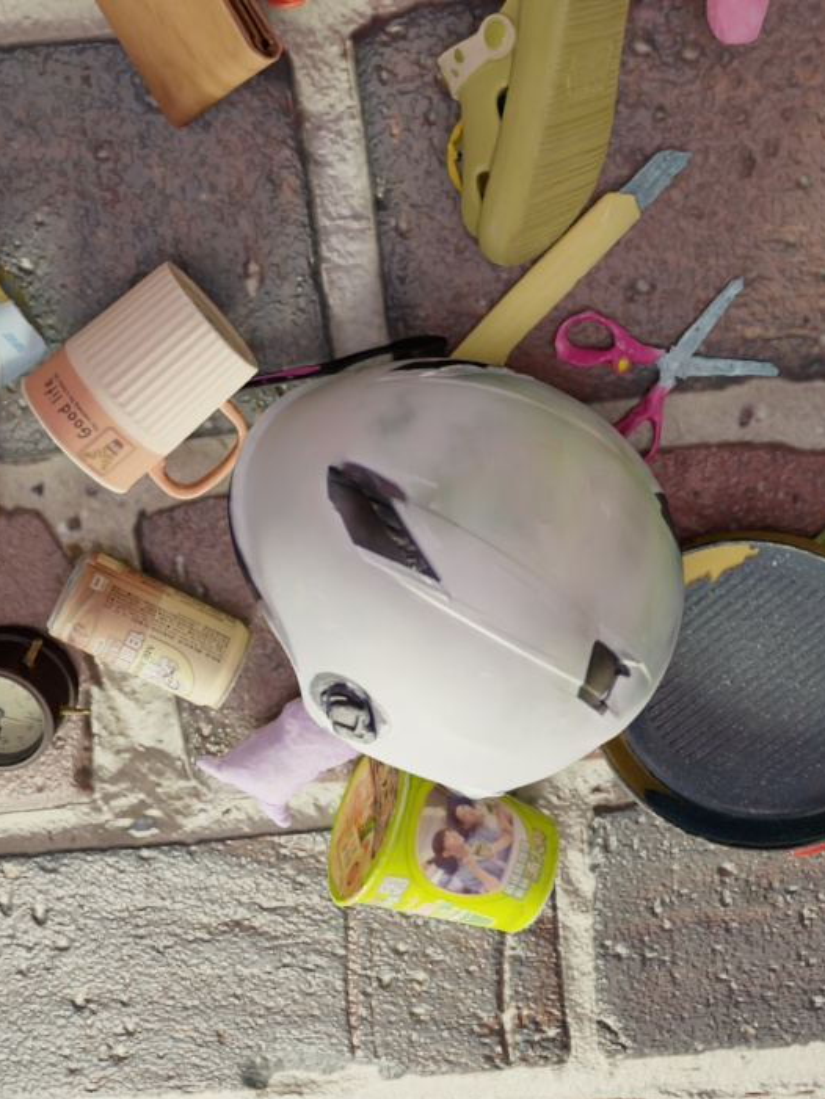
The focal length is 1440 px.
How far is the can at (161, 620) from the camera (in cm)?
88.2
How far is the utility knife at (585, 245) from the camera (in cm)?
81.0
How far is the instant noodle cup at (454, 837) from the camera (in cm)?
91.7
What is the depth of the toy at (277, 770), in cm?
92.5
